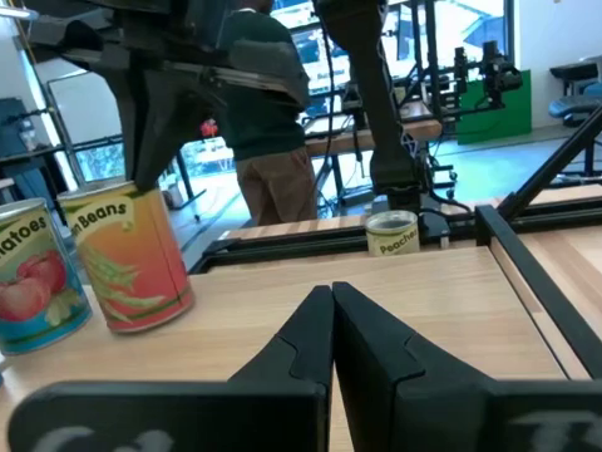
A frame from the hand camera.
Which is nearer in depth, pixel (133,180) or pixel (49,118)?
Pixel (133,180) is closer to the camera.
Under 70 cm from the camera, pixel (95,340)? (yes/no)
yes
Tell me the distance between pixel (133,180) and pixel (489,138).
Straight line: 447.9 cm.
Please compare pixel (489,138) and pixel (39,271) and say which is nearer to the camera.
Should be pixel (39,271).
Can you tell me whether pixel (551,368) or pixel (43,373) is closer to the camera?
I'd say pixel (551,368).
Pixel (49,118) and pixel (95,340): distance?
The distance is about 466.3 cm.
how far between pixel (43,373) and pixel (551,368)
It comes to 29.4 cm.
